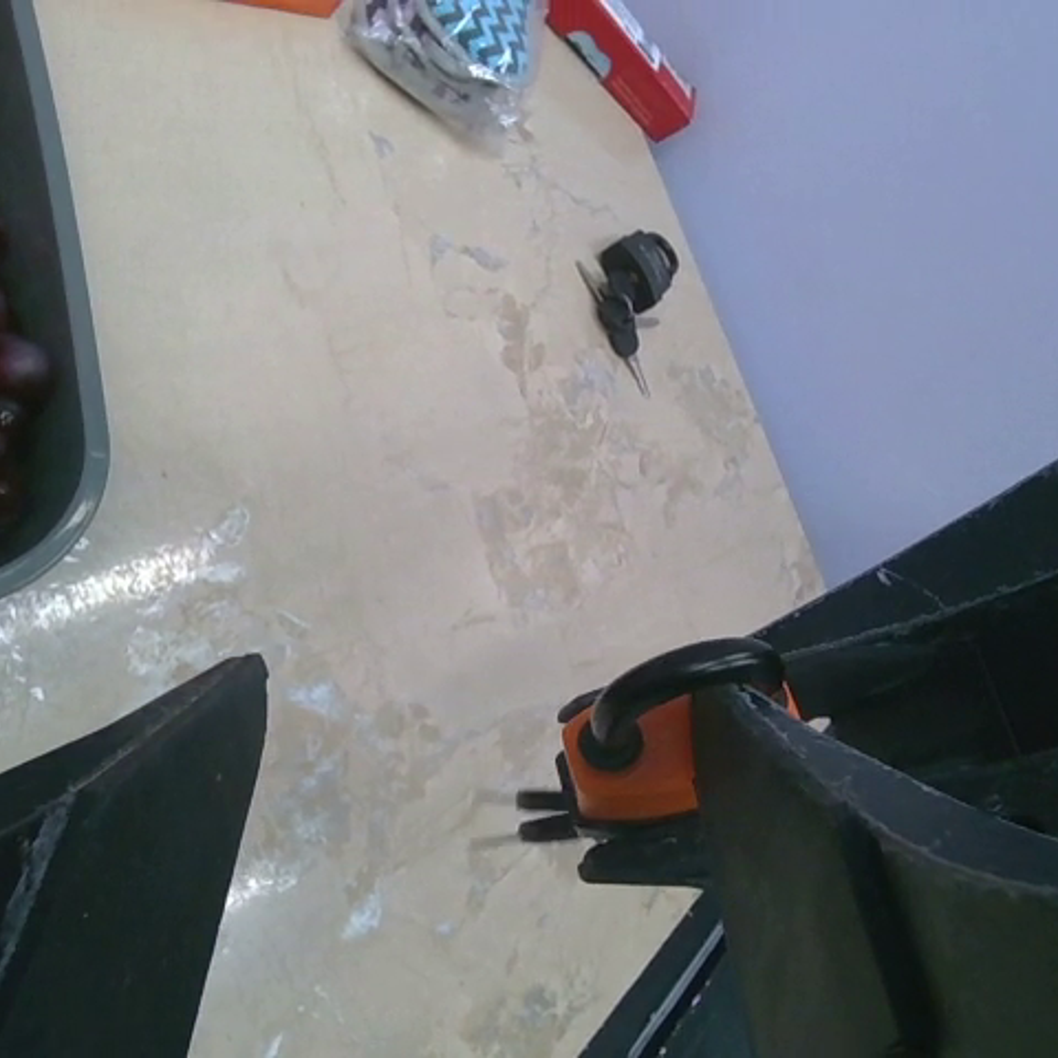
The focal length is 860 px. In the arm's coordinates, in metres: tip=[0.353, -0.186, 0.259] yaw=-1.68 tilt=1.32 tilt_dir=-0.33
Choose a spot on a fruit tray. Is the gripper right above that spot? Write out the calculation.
Fruit tray: at (5, 155)
Spot straight below the gripper: (52, 792)
Error right in the image ≈ -0.075 m
Error up in the image ≈ 0.223 m
Image right, in the arm's axes = (cos(yaw), sin(yaw)) = (cos(-1.68), sin(-1.68)) = (-0.109, -0.994)
Image up, in the arm's axes = (-sin(yaw), cos(yaw)) = (0.994, -0.109)
Move = error right · image right + error up · image up = -0.075 · (-0.109, -0.994) + 0.223 · (0.994, -0.109) = (0.230, 0.050) m
Target = tip + move = (0.353, -0.186) + (0.230, 0.050) = (0.583, -0.136) m
Length of the move = √(0.230² + 0.050²) = 0.235 m
Lined up (within 0.02 m)? 0.235 ≥ 0.02, so no
